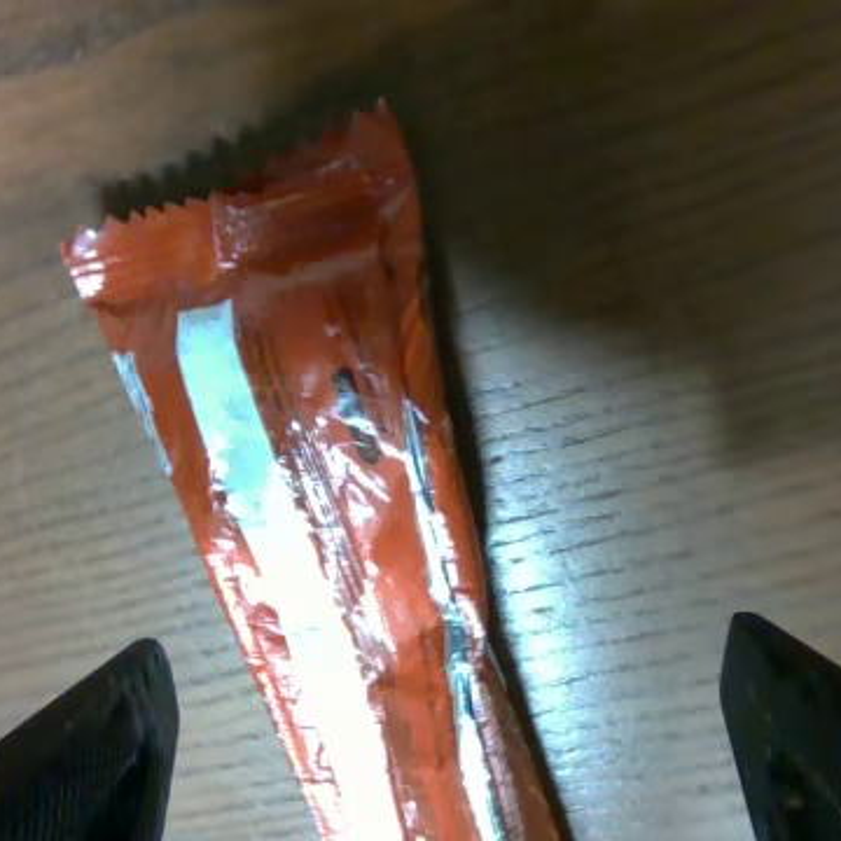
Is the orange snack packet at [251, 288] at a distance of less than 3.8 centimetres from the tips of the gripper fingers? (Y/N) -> N
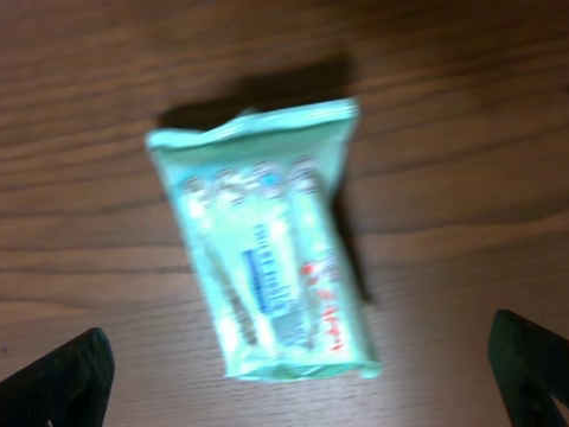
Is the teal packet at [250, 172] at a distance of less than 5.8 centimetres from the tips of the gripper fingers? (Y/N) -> N
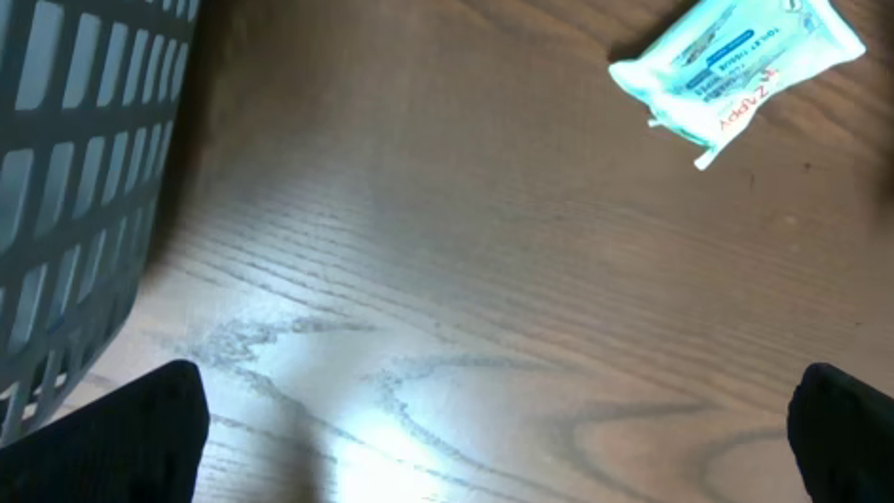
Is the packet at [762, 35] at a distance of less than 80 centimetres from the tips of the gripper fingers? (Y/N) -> Y
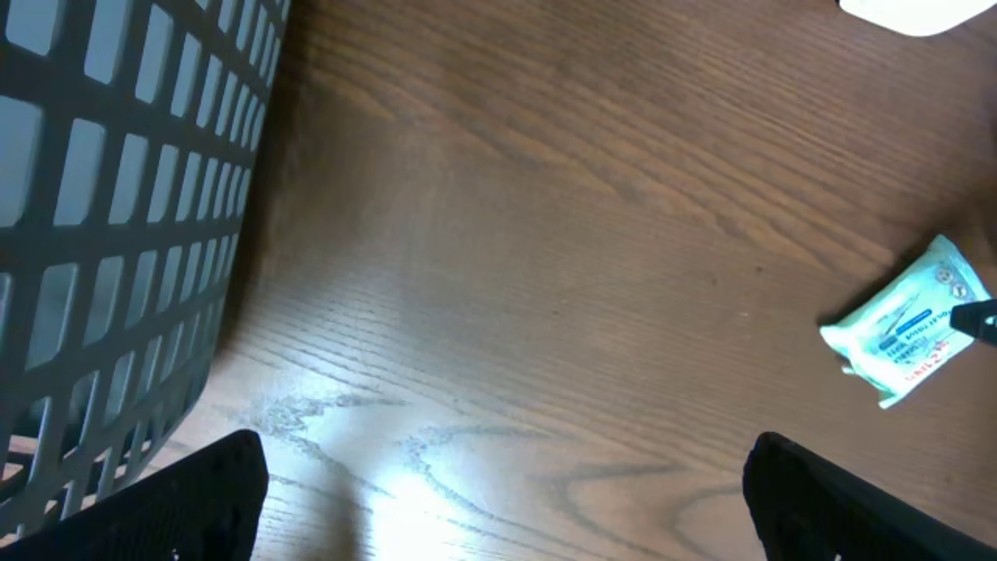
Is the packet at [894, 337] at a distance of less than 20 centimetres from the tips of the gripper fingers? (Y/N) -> N
